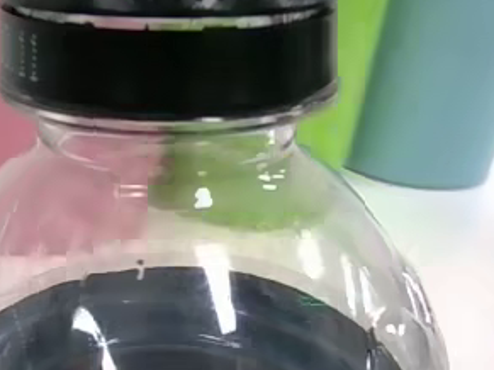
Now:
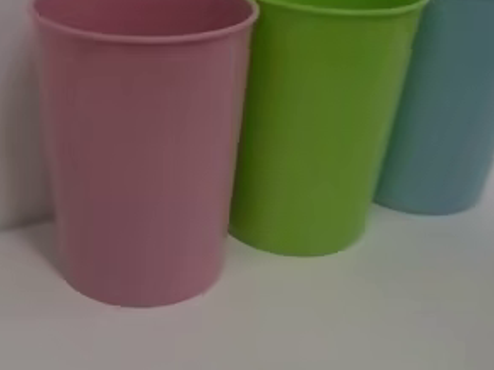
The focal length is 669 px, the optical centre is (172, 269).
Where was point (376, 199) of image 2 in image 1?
[350, 163]
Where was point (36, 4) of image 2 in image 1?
out of view
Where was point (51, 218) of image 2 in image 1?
out of view
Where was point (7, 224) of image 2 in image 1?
out of view
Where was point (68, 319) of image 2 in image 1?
out of view
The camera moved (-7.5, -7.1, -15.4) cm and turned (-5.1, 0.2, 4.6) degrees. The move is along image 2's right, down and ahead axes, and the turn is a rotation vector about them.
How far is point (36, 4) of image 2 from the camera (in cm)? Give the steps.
In image 1: out of view, so can't triangulate
Estimated depth ≈ 47.1 cm
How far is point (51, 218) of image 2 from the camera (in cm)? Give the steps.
In image 1: out of view, so can't triangulate
Estimated depth ≈ 65.7 cm
